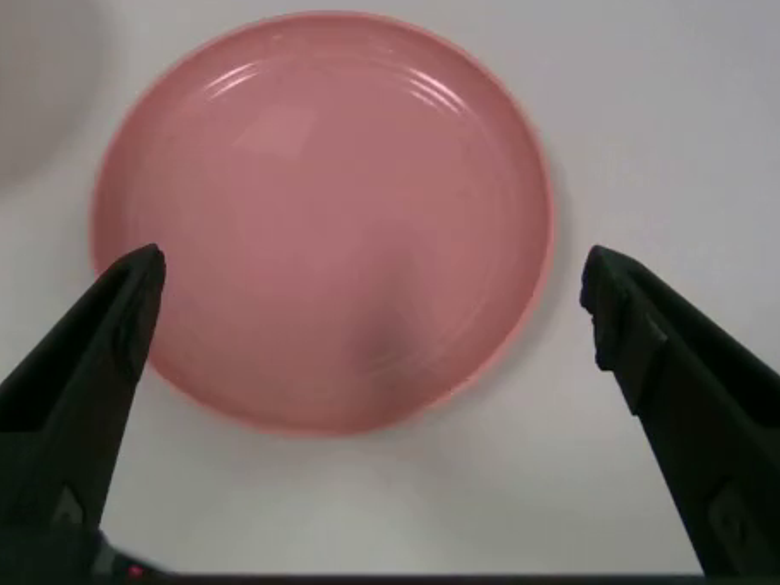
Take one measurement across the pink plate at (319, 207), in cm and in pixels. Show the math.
Physical size ≈ 16.8 cm
Opposite edges: (221, 38), (432, 402)
Size in the image = √((432 - 221)² + (402 - 38)²) = 421 px
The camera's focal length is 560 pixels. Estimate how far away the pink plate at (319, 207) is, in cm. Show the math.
Depth = focal length × physical size / size in the image = 560 × 16.8 / 421 = 22.3 cm
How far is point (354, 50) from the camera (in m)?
0.227
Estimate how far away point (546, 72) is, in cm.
23.8
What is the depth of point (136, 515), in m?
0.190
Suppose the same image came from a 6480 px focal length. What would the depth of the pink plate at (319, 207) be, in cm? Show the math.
Depth = focal length × physical size / size in the image = 6480 × 16.8 / 421 = 258.6 cm
